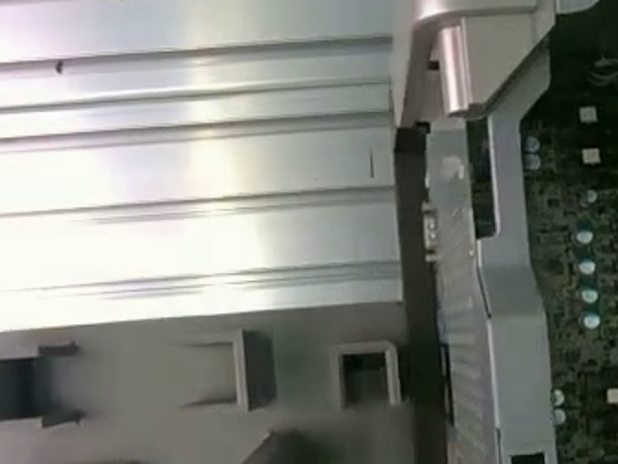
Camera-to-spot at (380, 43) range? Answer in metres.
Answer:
I'd say 0.390 metres.
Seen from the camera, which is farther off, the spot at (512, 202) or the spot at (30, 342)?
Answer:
the spot at (30, 342)
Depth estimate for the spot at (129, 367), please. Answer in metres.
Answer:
Estimated at 0.372 metres.
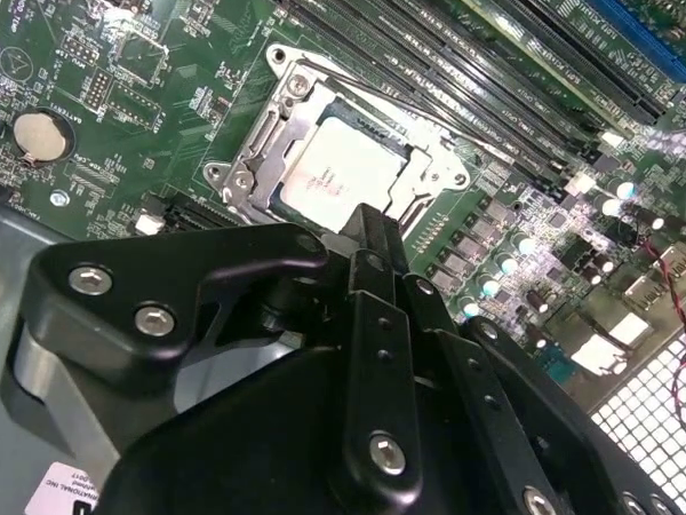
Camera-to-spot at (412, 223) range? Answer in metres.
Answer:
I'd say 0.209 metres.
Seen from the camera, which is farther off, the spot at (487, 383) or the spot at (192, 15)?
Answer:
the spot at (192, 15)
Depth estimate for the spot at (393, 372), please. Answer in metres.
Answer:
Estimated at 0.080 metres.
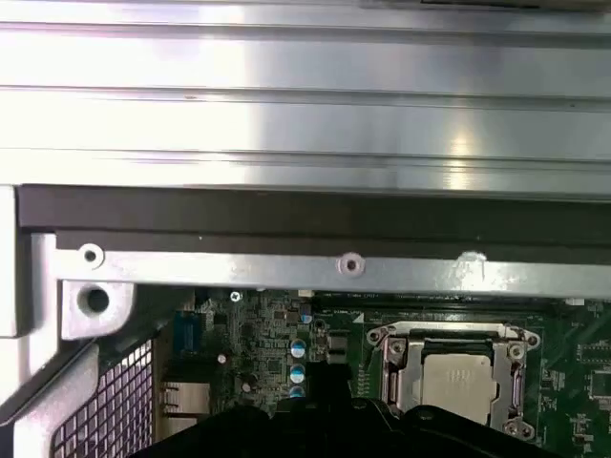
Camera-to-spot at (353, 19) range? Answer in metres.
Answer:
I'd say 0.242 metres.
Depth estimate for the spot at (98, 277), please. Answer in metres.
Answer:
Estimated at 0.074 metres.
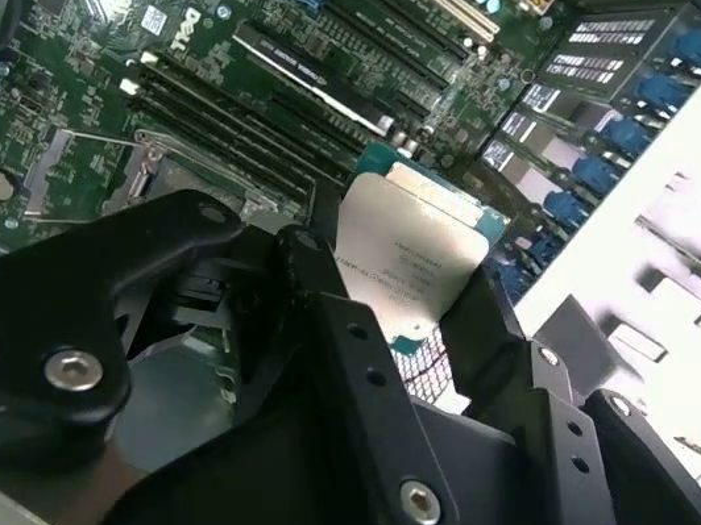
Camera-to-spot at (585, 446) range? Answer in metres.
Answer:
I'd say 0.086 metres.
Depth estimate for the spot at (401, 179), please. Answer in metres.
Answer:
Estimated at 0.136 metres.
